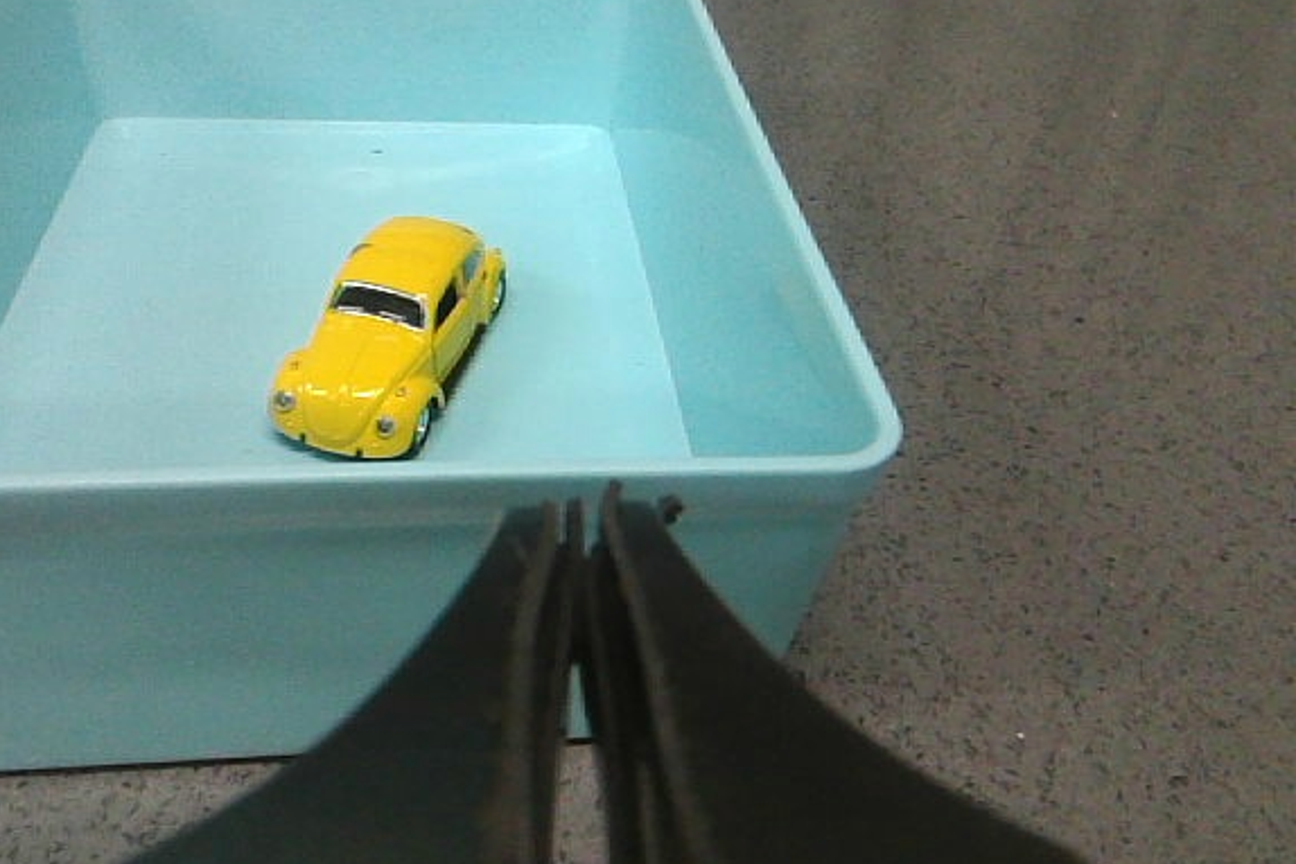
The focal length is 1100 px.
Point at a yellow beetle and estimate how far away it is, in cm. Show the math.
Position in the image: (421, 285)
Endpoints: (328, 304), (450, 373)
Size in the image = √((450 − 328)² + (373 − 304)²) = 140 px
True size ≈ 4.3 cm
Distance = focal length × true size / size in the image = 1100 × 4.3 / 140 = 33.8 cm
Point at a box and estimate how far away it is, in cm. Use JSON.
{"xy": [150, 104], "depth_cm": 47.2}
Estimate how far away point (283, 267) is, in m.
0.401
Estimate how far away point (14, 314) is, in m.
0.369
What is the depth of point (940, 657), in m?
0.290
